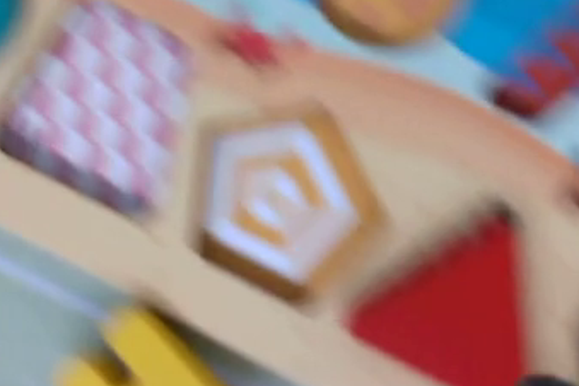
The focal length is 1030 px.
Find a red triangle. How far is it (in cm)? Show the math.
Location: (444, 318)
Edges: (425, 373), (509, 215)
Span in pixels = sqrt((509 - 425)**2 + (373 - 215)**2) = 179 px
Physical span ~ 3.4 cm
Depth = focal length * physical span / span in pixels = 1030 * 3.4 / 179 = 19.6 cm
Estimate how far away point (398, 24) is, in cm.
19.6
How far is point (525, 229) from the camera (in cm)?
19.4
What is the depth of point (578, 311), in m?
0.193
